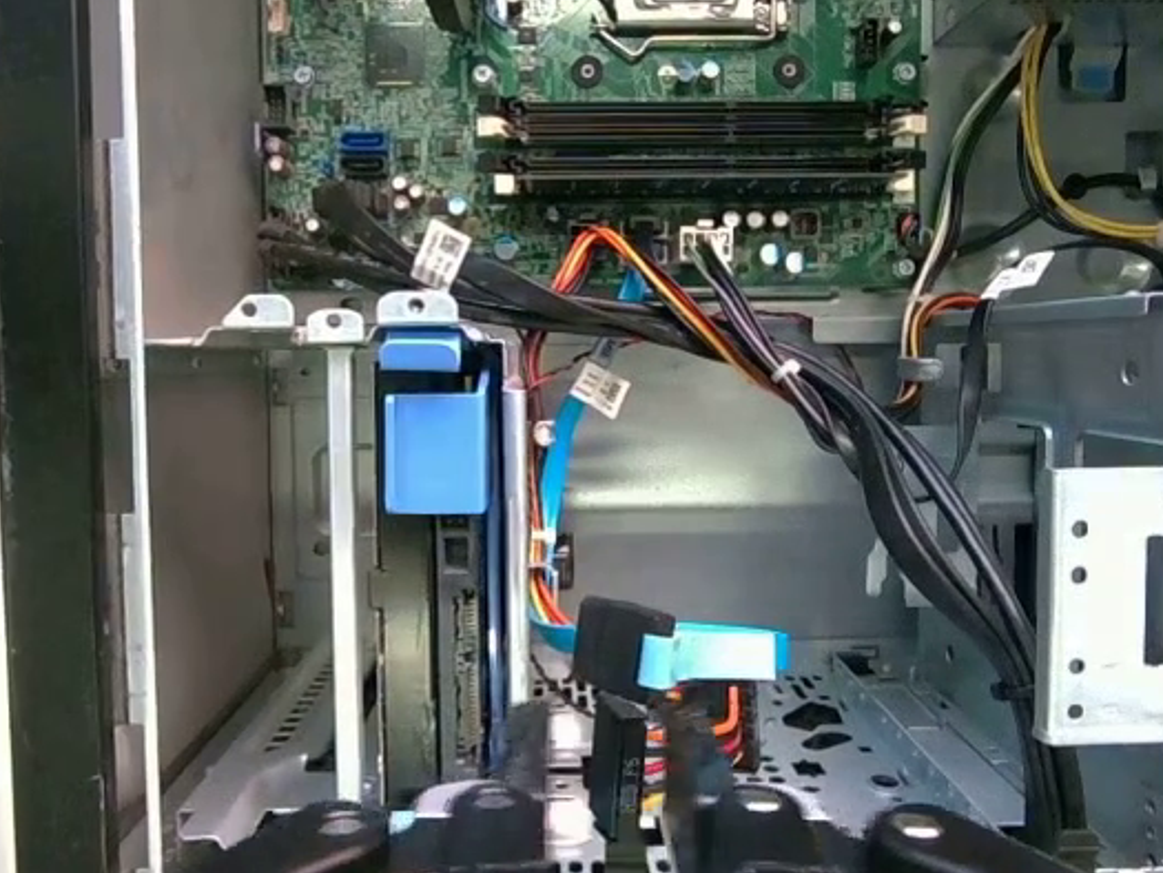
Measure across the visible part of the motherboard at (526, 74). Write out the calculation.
Physical size: about 24.3 cm
Edge pixels: (264, 74), (920, 74)
Size in pixels = 920 - 264 = 656 px
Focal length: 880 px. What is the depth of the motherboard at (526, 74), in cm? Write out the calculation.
Distance from the camera = focal length * physical size / size in pixels = 880 * 24.3 / 656 = 32.6 cm
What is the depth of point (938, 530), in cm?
25.7
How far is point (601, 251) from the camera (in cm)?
30.4
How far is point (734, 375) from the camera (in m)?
0.348
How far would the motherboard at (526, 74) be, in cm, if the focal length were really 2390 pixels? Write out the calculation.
Distance from the camera = focal length * physical size / size in pixels = 2390 * 24.3 / 656 = 88.5 cm
